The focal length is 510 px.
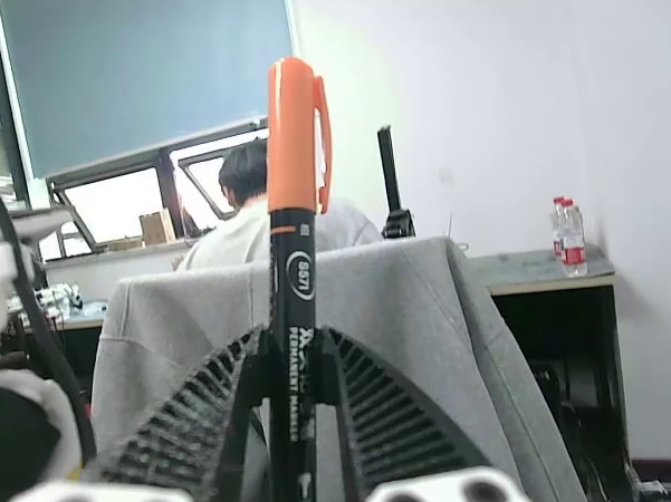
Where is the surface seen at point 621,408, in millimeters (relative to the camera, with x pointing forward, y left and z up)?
(1589, -882, -488)

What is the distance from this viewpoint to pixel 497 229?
6.023 feet

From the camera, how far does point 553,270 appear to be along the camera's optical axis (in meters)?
1.548

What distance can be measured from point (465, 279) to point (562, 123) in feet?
4.340

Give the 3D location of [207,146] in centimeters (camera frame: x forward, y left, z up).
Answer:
(238.3, 60.8, 49.5)

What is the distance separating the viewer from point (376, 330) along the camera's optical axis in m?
0.595

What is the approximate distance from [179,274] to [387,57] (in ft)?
5.131

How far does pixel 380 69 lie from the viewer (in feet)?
6.423

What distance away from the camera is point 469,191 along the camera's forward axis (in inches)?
73.62

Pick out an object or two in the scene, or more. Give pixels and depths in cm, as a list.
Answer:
- orange-capped black marker [293,203]: 14.1 cm
- grey jacket [419,326]: 59.2 cm

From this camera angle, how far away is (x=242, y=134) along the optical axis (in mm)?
2287

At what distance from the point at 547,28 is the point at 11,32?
105.32 inches

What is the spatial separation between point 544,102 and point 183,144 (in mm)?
1591

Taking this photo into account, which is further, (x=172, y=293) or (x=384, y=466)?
(x=172, y=293)

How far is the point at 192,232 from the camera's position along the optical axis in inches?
99.28

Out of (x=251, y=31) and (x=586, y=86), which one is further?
(x=251, y=31)

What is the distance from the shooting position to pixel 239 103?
2.268m
